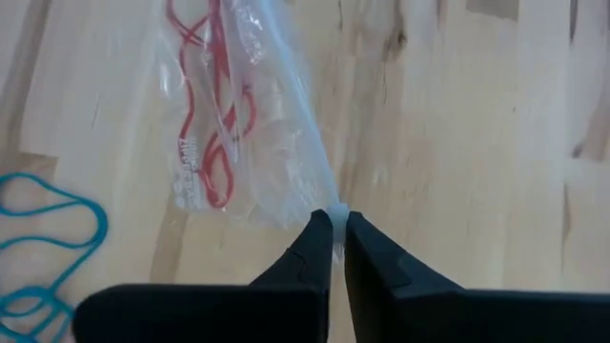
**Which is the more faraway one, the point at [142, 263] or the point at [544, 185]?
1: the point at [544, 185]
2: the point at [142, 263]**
1

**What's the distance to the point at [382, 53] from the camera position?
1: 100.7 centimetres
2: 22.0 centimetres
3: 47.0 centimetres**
2

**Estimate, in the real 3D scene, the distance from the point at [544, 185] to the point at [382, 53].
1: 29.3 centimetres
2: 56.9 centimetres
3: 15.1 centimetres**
3

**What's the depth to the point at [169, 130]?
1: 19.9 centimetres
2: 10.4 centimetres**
1

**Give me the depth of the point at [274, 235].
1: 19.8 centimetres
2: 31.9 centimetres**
1

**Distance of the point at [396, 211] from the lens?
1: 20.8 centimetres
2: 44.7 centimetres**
1

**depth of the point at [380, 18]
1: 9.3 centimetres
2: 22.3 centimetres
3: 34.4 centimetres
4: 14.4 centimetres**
2

